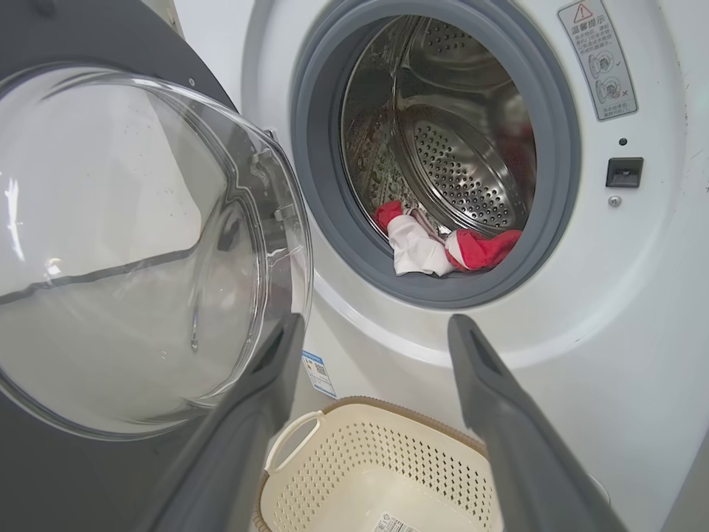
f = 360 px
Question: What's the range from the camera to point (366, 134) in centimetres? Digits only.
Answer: 55.4

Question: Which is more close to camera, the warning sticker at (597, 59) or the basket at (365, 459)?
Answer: warning sticker

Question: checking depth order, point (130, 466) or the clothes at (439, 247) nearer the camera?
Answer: point (130, 466)

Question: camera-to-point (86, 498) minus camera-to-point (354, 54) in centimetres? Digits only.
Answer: -16.1

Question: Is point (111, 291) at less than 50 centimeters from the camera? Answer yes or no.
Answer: yes

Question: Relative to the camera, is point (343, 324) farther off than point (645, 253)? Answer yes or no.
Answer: yes

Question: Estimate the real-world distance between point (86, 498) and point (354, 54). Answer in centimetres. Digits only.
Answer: 41.7

